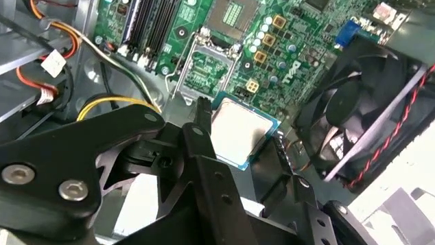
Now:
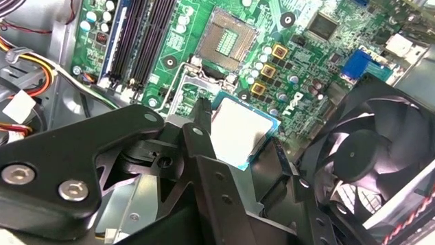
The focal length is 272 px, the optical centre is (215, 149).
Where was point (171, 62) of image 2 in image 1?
[182, 33]
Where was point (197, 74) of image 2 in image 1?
[206, 43]
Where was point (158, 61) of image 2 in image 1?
[171, 31]
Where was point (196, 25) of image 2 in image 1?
out of view
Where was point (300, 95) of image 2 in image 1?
[298, 64]
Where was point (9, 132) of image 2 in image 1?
[42, 90]
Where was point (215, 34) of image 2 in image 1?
[221, 6]
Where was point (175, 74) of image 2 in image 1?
[186, 44]
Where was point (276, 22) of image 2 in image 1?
out of view
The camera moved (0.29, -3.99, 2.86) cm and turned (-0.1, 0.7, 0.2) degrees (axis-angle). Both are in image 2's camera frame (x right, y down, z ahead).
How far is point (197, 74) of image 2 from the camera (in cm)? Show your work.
In image 1: (206, 43)
Lens distortion: small
Corrected for the turn = (206, 43) rotated by (0.1, -0.7, -0.2) degrees = (202, 42)
Parallax in y = 42 - 74 = -32 px
Pixels from centre = 42 - 149 = -107 px
Depth = (focal length × move down - pixels from centre × move ahead) / parallax = (272 × (-3.99) - (-107) × 2.86) / (-32) = (-1085.28 - (-306.02)) / (-32) = -779.26 / (-32) = 24.4 cm
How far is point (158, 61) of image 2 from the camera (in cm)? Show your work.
In image 1: (171, 31)
Lens distortion: small
Corrected for the turn = (171, 31) rotated by (0.1, -0.7, -0.2) degrees = (167, 30)
Parallax in y = 30 - 61 = -31 px
Pixels from centre = 30 - 149 = -119 px
Depth = (focal length × move down - pixels from centre × move ahead) / parallax = (272 × (-3.99) - (-119) × 2.86) / (-31) = (-1085.28 - (-340.34)) / (-31) = -744.94 / (-31) = 24.0 cm
